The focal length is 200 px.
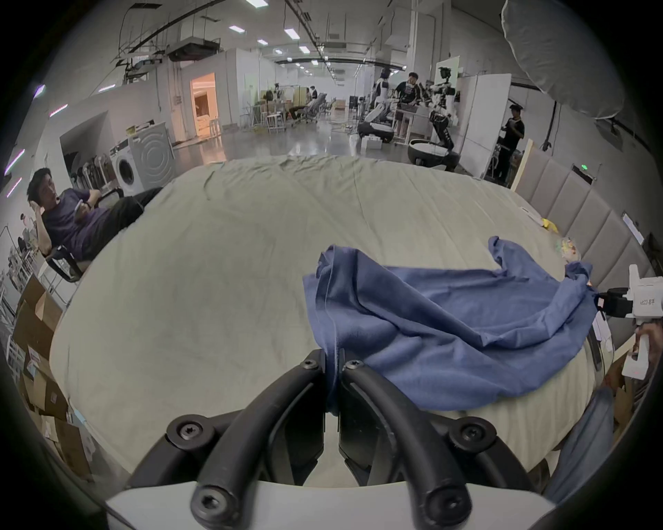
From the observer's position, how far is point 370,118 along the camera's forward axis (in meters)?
3.113

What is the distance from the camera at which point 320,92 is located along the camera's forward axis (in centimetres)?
467.9

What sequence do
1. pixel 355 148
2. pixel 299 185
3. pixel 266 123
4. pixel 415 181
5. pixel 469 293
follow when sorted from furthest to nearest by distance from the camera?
pixel 266 123 > pixel 355 148 > pixel 415 181 > pixel 299 185 > pixel 469 293

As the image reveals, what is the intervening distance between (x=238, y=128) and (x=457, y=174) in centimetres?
661.4

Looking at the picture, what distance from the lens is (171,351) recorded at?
21.9 centimetres

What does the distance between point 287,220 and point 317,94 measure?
22.398 feet

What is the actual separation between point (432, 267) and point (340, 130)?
4.998 metres

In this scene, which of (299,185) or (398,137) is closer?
(299,185)

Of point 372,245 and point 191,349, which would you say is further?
point 372,245

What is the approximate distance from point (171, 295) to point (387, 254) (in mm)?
430

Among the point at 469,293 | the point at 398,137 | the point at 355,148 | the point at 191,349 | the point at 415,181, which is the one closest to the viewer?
the point at 191,349

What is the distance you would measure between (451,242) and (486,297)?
0.576 ft

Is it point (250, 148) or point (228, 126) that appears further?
point (228, 126)

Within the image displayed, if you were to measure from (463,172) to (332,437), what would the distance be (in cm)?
354.1

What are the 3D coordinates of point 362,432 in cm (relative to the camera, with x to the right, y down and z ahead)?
(1.4, 7.3, 6.5)

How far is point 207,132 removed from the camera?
4.685 m

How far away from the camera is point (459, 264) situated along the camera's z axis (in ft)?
1.223

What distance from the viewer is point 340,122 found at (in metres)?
4.784

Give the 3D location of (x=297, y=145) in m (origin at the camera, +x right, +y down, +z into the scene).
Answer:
(-0.607, -2.111, 3.010)

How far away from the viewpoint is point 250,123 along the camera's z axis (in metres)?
4.810

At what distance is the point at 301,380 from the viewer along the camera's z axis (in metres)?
0.074

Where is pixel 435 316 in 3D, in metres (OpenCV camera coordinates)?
(0.124, 0.060, 0.208)

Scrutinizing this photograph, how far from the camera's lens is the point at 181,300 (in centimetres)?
28.3
